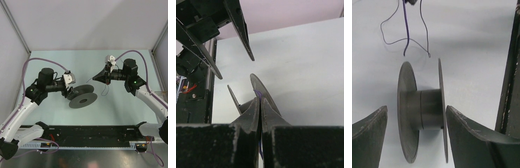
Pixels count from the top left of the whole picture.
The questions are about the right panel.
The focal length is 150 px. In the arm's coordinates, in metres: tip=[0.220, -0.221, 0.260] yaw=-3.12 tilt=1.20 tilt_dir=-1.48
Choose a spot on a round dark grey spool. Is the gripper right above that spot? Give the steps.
Round dark grey spool: pixel (428, 109)
Spot straight below the gripper: (429, 121)
Offset right in the picture ≈ 0.000 m
Offset up in the picture ≈ 0.021 m
Picture right, in the arm's axes = (cos(yaw), sin(yaw)) = (cos(-3.12), sin(-3.12)) = (-1.000, -0.022)
Picture up, in the arm's axes = (-sin(yaw), cos(yaw)) = (0.022, -1.000)
Move = offset right * picture right + offset up * picture up = 0.000 * (-1.000, -0.022) + 0.021 * (0.022, -1.000) = (0.000, -0.021) m
Target = tip + move = (0.220, -0.221) + (0.000, -0.021) = (0.220, -0.242) m
Distance to move = sqrt(0.000^2 + (-0.021)^2) = 0.021 m
Lined up (within 0.02 m)? 0.021 >= 0.02, so no
